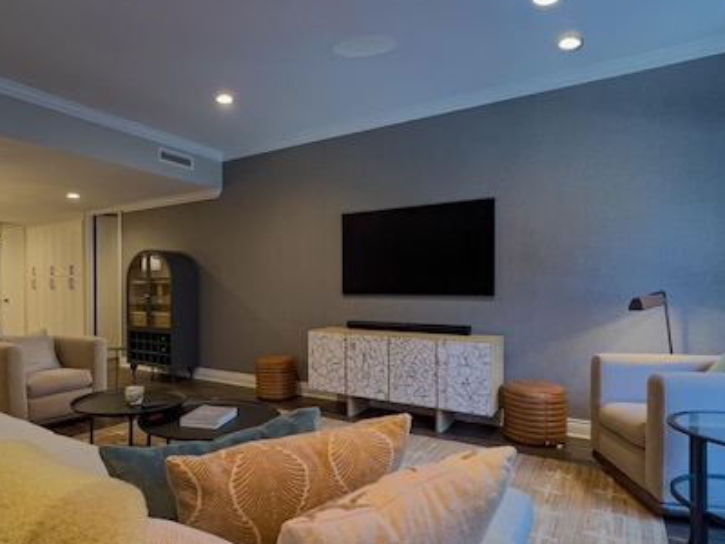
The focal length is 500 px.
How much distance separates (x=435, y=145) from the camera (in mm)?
4585

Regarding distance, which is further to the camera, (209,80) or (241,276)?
(241,276)

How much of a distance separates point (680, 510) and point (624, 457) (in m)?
0.39

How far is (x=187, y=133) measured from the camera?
190 inches

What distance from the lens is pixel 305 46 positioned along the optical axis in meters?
3.22

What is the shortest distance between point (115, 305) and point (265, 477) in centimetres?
689

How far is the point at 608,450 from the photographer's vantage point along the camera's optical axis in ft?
10.4

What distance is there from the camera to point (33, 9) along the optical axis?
252 centimetres

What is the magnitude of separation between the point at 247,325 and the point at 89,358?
196 centimetres

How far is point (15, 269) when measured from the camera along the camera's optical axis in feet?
25.0

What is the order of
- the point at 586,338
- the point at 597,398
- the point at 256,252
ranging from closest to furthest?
the point at 597,398 < the point at 586,338 < the point at 256,252

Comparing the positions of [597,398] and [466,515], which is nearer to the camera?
[466,515]

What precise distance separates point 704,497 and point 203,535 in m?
2.28

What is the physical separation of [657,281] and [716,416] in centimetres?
149

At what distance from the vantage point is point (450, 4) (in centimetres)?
292

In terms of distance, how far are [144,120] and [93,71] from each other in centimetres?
109

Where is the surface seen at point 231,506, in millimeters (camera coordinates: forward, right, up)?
(786, -222, -392)

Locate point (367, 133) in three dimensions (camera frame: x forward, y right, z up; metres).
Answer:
(4.89, 0.00, 1.32)

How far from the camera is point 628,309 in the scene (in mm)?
3917

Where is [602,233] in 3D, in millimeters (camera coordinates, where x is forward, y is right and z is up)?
(3995, 1703, 271)

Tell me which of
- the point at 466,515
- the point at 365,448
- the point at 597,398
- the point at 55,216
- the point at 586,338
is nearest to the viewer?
the point at 466,515

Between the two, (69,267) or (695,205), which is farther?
(69,267)

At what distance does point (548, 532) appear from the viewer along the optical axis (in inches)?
96.2
